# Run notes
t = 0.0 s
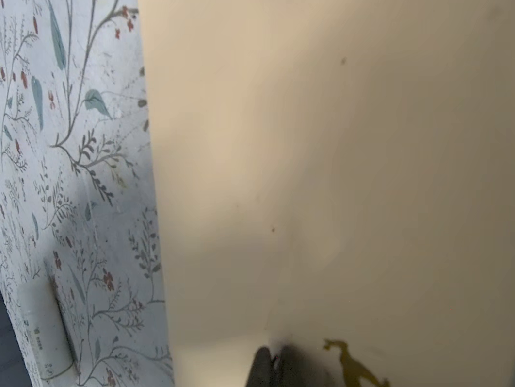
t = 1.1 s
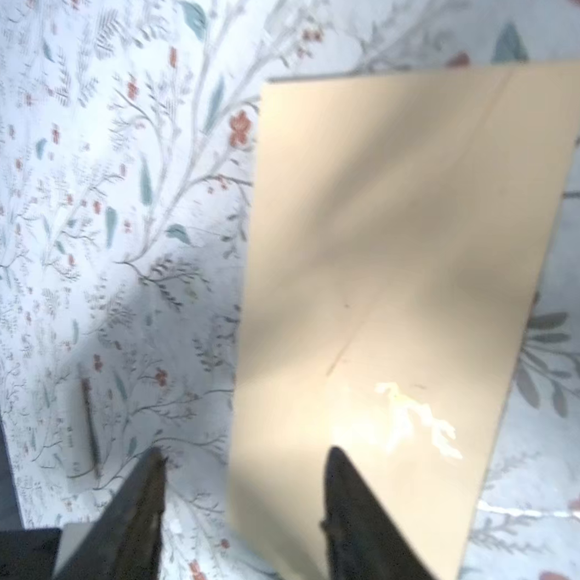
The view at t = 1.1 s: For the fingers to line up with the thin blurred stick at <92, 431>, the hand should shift 142 millimeters to the left.
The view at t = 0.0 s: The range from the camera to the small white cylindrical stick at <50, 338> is 281 millimeters.
